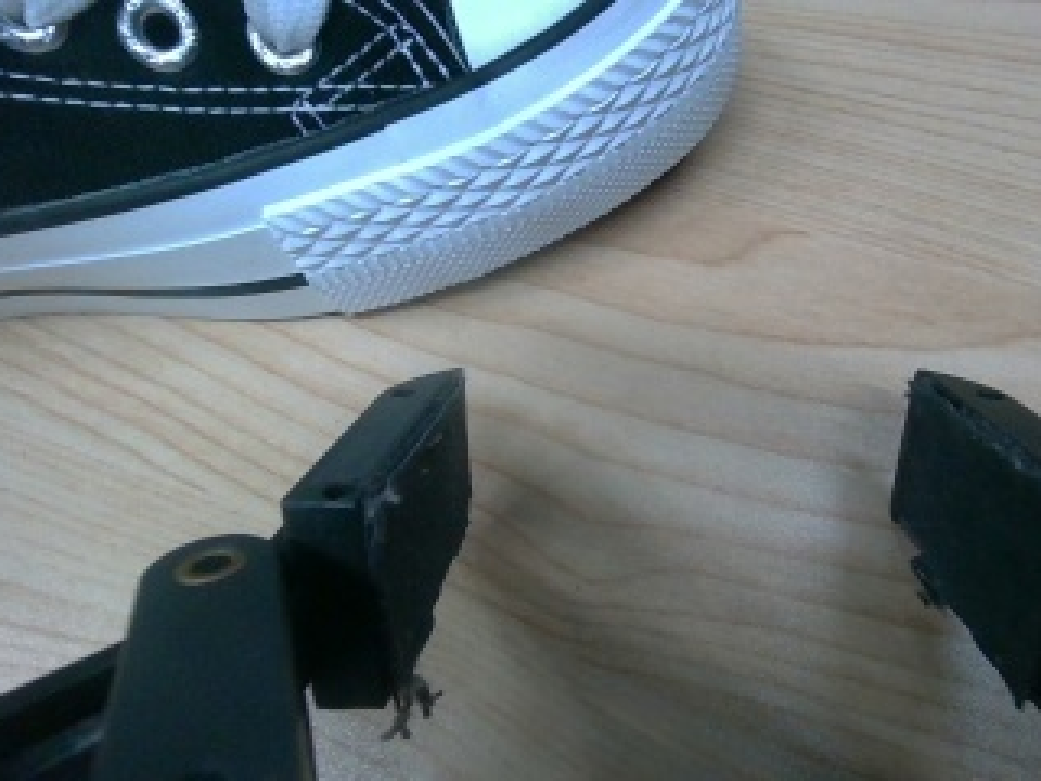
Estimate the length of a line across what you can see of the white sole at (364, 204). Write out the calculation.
Actual span ≈ 13.3 cm
Edges: (69, 312), (732, 71)
Span in pixels = √((732 - 69)² + (312 - 71)²) = 705 px
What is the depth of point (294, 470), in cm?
11.8
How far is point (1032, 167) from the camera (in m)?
0.142
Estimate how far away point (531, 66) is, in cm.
10.4
